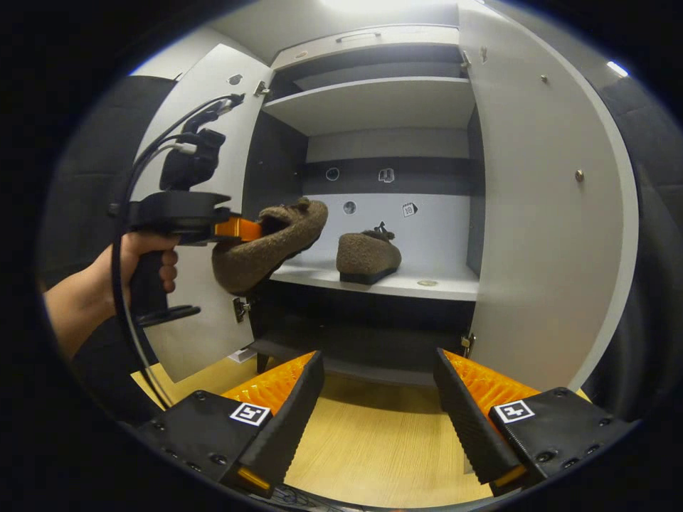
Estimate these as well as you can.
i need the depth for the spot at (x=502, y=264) 0.227 meters.
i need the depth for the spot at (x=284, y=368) 0.121 meters.
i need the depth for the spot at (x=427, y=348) 0.455 meters.
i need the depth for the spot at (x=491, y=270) 0.261 meters.
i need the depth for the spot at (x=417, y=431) 0.302 meters.
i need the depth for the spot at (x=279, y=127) 0.542 meters.
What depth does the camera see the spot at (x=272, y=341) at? 0.501 meters.
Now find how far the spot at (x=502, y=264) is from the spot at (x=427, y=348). 0.324 meters.
